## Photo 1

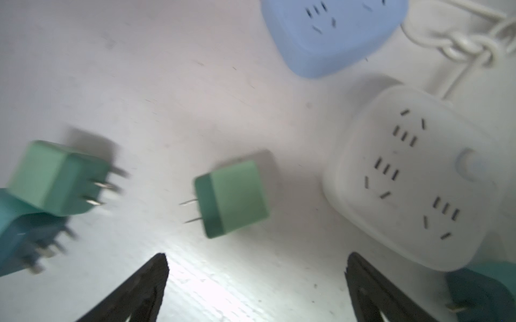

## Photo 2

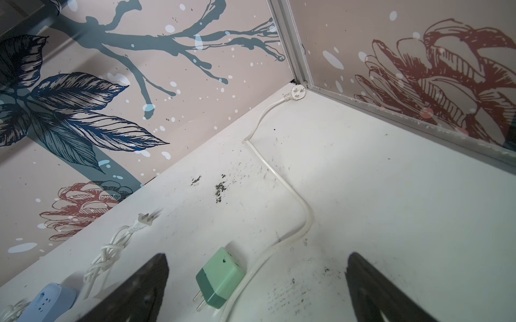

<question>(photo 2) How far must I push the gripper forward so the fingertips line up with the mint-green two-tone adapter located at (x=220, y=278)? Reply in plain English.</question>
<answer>6.3 cm or so.</answer>
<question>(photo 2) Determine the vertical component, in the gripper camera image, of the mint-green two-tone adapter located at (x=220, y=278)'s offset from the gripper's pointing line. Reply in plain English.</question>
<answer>Looks like 11.7 cm down.</answer>
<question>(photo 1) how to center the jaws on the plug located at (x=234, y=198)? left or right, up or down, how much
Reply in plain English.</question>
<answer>It needs 1.3 cm to the left and 1.2 cm up.</answer>
